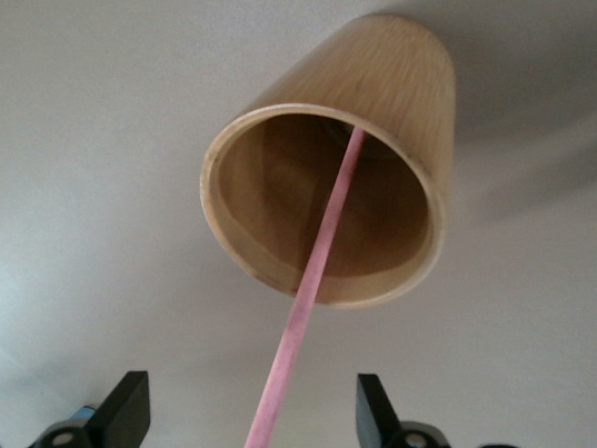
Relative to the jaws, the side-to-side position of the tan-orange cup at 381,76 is 4.3 cm right.
